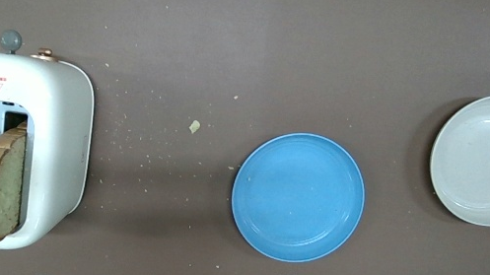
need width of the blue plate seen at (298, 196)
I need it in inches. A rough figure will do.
Around 8 inches, I'd say.
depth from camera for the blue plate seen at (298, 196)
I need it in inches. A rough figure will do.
It's roughly 23 inches from the lens.
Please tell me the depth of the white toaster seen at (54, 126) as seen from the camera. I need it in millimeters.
425 millimeters.
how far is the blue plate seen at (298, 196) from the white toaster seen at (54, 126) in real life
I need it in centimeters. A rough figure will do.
Roughly 37 centimeters.
